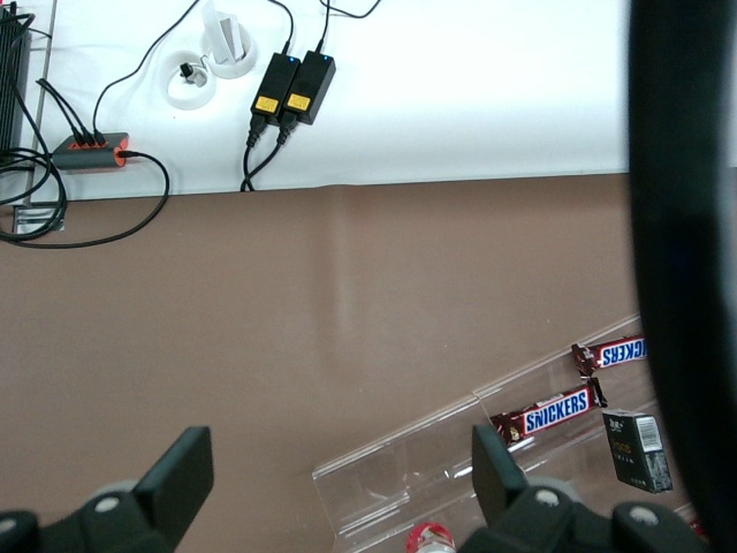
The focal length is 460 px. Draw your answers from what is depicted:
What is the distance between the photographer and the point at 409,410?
572mm

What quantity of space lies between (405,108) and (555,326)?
37.7 cm

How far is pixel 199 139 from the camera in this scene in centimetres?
67.0

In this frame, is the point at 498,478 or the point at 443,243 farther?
the point at 443,243

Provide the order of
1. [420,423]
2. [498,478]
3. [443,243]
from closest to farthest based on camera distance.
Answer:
[498,478] → [420,423] → [443,243]

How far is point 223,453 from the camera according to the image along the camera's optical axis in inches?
22.11

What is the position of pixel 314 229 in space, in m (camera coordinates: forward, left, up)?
(0.656, 0.087, 0.062)

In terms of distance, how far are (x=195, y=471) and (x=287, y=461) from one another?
1.544 ft

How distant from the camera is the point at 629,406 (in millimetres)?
547

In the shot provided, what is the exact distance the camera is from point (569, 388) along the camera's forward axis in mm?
562

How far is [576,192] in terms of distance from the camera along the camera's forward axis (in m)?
0.683

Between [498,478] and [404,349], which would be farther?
[404,349]

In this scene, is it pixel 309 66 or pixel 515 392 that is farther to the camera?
pixel 309 66

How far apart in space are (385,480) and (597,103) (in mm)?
611

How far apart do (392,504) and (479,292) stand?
286 millimetres

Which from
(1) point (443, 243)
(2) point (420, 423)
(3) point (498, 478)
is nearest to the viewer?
(3) point (498, 478)

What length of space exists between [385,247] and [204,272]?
0.252 metres

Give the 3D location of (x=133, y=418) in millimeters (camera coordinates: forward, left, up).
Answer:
(574, 303, -182)

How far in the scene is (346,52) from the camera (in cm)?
71.1

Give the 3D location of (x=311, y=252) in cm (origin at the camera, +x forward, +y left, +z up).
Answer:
(64.1, 9.0, 2.8)

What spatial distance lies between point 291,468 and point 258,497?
50mm

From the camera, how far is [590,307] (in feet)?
2.001

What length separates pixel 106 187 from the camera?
2.228 ft
